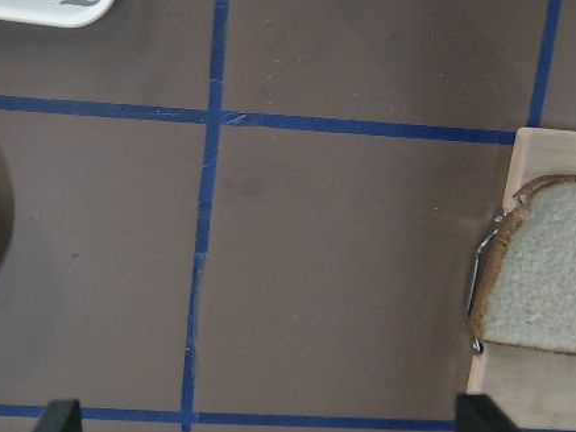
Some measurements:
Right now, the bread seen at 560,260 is 14.9 inches from the gripper tips.
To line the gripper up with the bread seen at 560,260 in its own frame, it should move 9.4 inches to the right and 1.1 inches down.
